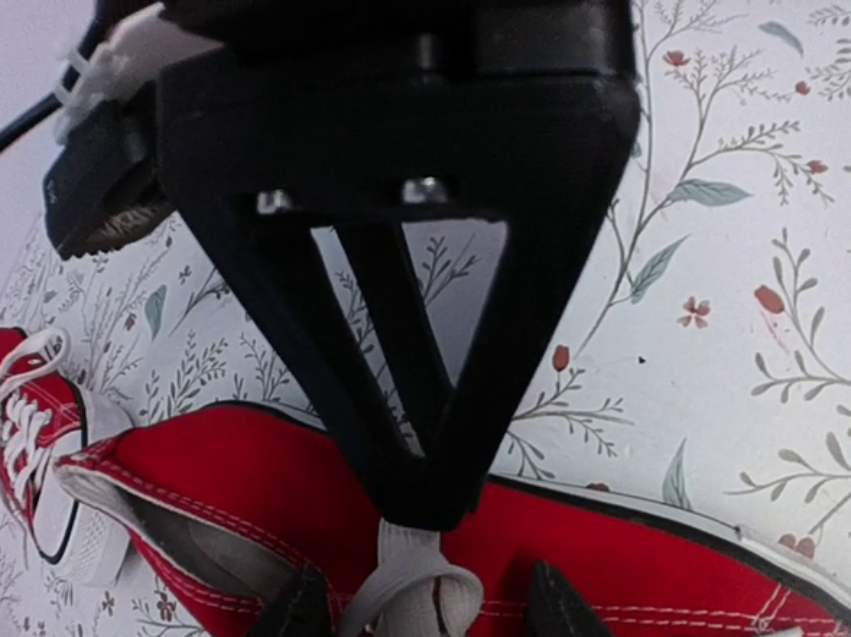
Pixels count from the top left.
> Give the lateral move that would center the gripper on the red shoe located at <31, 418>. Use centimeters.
Around 19.6 cm left.
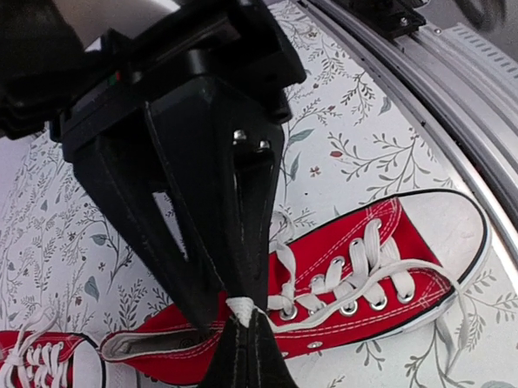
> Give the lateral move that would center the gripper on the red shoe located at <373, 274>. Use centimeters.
Around 6.5 cm right.
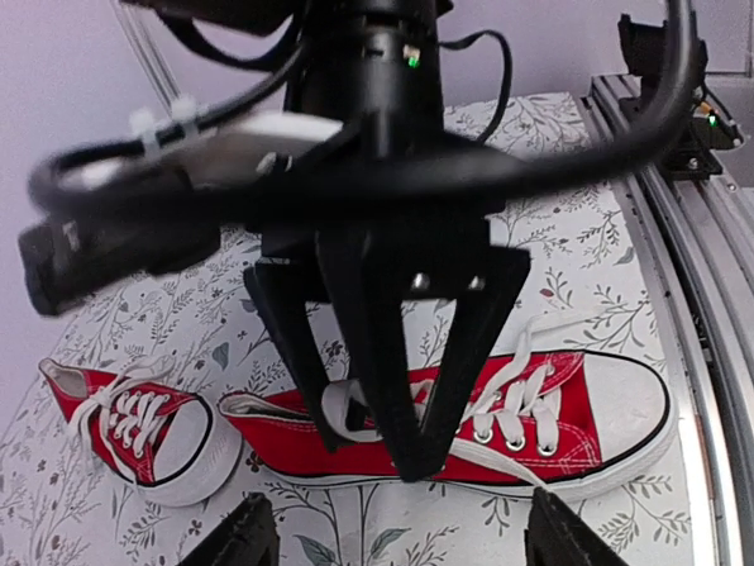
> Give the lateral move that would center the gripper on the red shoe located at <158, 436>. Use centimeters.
Around 17.2 cm left.
